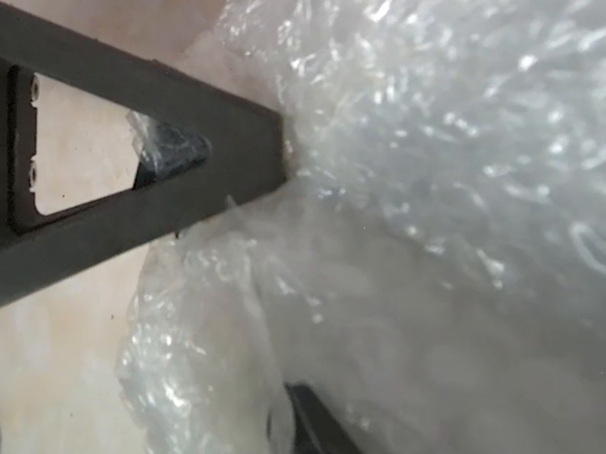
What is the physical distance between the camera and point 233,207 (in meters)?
0.12

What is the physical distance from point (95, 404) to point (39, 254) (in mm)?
162

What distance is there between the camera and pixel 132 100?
4.30 inches

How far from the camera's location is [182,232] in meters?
0.12

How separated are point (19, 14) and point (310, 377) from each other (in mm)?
84

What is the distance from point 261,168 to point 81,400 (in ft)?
0.60

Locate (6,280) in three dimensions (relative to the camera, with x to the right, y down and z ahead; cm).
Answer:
(-5.9, 1.1, 10.4)

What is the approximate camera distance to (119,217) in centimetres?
11.4

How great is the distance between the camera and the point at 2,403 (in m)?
0.30

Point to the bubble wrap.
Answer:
(564, 101)

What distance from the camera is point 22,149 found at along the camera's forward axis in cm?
11.6

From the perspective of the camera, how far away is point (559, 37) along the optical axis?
3.08 inches

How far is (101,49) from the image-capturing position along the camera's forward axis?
0.345 feet

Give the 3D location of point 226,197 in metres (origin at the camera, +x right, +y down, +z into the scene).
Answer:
(-0.017, -0.006, 0.121)
